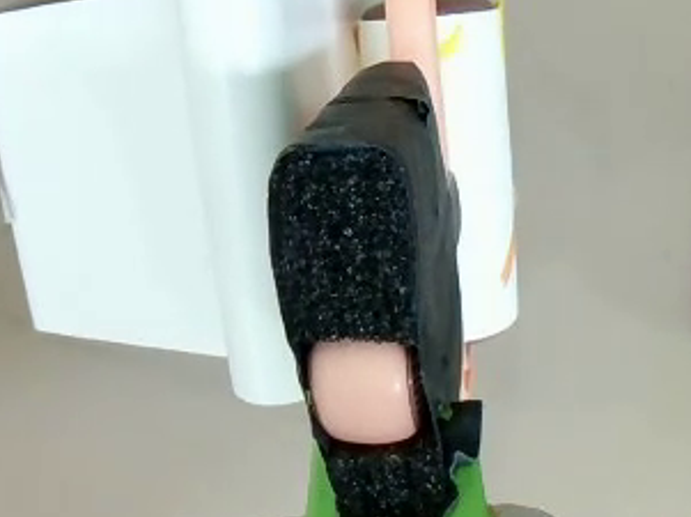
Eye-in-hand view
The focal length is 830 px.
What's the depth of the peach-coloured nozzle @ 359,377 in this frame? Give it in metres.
About 0.105 m.
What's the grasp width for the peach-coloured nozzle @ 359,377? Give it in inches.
About 0.5 in.
